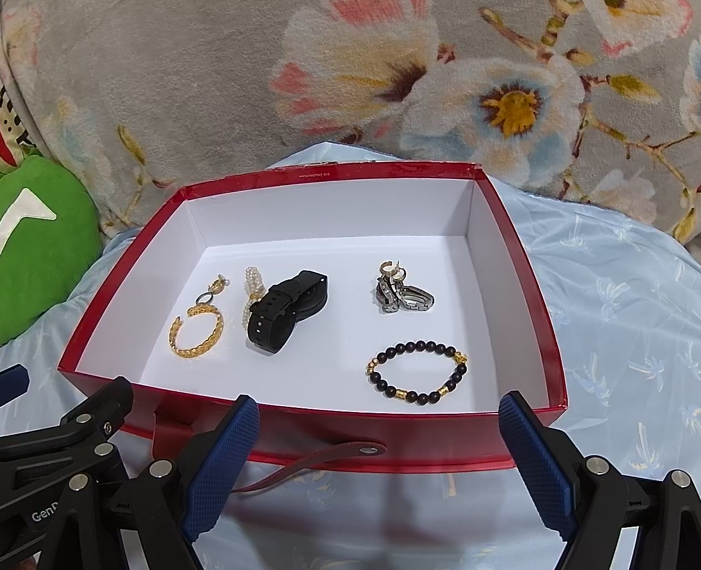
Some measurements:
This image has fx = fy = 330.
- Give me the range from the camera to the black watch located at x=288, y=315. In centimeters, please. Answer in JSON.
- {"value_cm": 27.0}
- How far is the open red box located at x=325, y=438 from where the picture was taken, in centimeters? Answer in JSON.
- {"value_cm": 15.7}
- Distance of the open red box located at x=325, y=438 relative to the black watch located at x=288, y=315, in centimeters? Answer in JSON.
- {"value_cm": 13.0}
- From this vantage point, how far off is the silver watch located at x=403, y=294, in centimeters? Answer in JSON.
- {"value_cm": 28.9}
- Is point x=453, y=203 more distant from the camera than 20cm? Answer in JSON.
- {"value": true}
